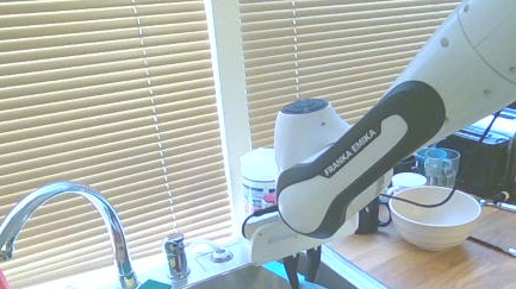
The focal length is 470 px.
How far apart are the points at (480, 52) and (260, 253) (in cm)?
44.8
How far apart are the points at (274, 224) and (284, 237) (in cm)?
3.5
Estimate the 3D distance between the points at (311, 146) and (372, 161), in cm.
16.7
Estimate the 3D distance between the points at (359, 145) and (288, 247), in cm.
31.1
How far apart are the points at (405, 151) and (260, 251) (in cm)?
33.9
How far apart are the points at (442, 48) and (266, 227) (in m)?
0.382
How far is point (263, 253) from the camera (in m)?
0.752
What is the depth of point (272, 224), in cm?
73.1
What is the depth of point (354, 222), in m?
0.809
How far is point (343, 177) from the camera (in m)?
0.531
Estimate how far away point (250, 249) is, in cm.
75.0
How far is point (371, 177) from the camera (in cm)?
51.4
